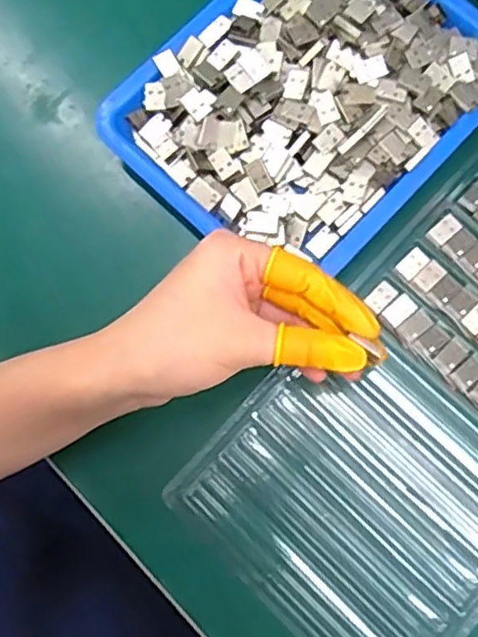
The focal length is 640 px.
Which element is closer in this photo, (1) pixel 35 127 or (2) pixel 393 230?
(2) pixel 393 230

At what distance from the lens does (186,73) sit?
379 mm

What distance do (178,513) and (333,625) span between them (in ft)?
0.33

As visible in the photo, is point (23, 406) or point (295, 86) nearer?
point (23, 406)

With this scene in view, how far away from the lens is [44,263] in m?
0.40

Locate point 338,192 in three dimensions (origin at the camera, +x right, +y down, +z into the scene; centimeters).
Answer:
(5.9, -7.5, 37.0)

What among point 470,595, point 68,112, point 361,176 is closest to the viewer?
point 470,595

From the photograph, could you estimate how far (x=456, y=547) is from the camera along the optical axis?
0.34m

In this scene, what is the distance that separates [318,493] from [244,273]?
0.14m

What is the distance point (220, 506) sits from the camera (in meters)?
0.36

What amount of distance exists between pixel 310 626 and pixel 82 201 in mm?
277

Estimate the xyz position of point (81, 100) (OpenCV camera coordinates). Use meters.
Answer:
(-0.101, -0.142, 0.414)

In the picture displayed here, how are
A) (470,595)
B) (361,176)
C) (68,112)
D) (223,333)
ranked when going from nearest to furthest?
(223,333), (470,595), (361,176), (68,112)

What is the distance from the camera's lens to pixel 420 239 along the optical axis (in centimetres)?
36.6

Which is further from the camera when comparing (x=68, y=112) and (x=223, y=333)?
(x=68, y=112)

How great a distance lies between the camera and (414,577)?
0.34 m

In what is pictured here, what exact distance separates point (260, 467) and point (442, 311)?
13.5 centimetres

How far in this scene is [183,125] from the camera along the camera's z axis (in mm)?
372

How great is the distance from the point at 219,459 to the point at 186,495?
2.5cm

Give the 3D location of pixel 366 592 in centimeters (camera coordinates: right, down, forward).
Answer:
(6.9, 14.6, 34.7)

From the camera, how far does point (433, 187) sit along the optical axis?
37.4 cm

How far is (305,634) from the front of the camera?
34.7 centimetres

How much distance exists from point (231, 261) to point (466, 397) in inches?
6.23
